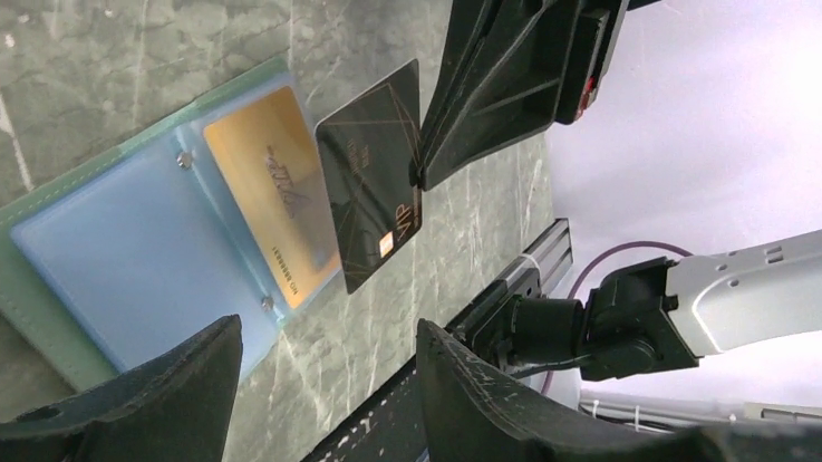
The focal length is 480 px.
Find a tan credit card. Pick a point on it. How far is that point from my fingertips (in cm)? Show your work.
Where the fingertips would meet: at (328, 327), depth ~ 14.9 cm
Tan credit card: at (261, 145), depth ~ 20.1 cm
Ahead = object depth - fingertip depth = 20.1 - 14.9 = 5.2 cm
Right of the fingertips ~ -3.0 cm
Down from the fingertips ~ -7.0 cm
Straight-line distance = sqrt(ahead**2 + right**2 + down**2) = sqrt(5.2**2 + (-3.0)**2 + (-7.0)**2) = 9.2 cm
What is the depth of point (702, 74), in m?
0.542
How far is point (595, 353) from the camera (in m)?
0.388
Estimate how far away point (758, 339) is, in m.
0.330
